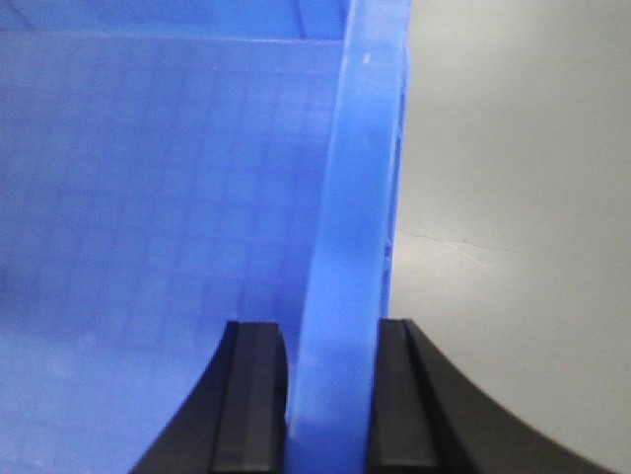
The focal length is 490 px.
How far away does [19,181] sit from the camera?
0.310m

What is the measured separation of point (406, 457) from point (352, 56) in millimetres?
111

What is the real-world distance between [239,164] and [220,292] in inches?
3.01

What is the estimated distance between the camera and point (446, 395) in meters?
0.083

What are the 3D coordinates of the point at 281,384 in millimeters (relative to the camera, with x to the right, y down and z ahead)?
(-7, 32, 97)

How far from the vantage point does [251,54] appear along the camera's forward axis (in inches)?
12.12

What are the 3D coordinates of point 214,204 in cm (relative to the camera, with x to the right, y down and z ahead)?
(-5.8, -1.0, 28.5)

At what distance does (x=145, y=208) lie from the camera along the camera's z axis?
29.1 cm

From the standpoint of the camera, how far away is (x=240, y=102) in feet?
0.991

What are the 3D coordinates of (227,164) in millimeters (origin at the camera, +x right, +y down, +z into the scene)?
(-52, -34, 291)

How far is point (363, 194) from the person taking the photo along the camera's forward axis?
121 millimetres

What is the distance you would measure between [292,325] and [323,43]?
0.559 ft

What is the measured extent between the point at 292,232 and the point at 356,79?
0.147 meters

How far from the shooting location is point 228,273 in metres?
0.273

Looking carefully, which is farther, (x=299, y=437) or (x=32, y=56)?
(x=32, y=56)

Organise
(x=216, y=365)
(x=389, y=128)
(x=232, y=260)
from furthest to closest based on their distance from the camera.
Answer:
(x=232, y=260) → (x=389, y=128) → (x=216, y=365)

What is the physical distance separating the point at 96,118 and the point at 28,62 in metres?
0.070

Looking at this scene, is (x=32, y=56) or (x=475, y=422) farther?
(x=32, y=56)

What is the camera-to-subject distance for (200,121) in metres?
0.303

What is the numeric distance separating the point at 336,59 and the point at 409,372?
0.790ft

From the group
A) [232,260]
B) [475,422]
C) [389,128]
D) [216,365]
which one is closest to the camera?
[475,422]

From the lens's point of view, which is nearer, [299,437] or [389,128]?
[299,437]

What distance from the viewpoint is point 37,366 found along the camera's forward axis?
26.9 cm
